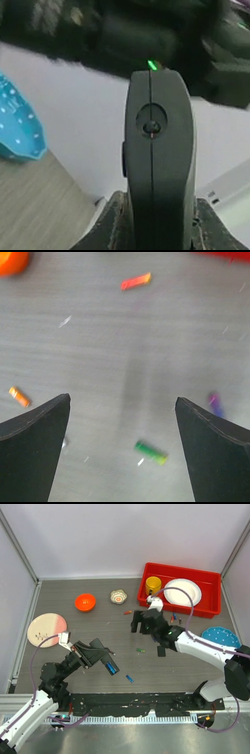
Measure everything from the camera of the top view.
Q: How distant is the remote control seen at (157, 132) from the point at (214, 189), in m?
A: 0.461 m.
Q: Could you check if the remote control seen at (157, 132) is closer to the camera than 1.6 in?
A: No.
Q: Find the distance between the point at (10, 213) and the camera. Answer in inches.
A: 23.1 in.
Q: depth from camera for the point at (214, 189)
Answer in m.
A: 0.538 m.
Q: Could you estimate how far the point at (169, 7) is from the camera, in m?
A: 0.292 m.
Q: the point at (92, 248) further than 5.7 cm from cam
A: Yes.
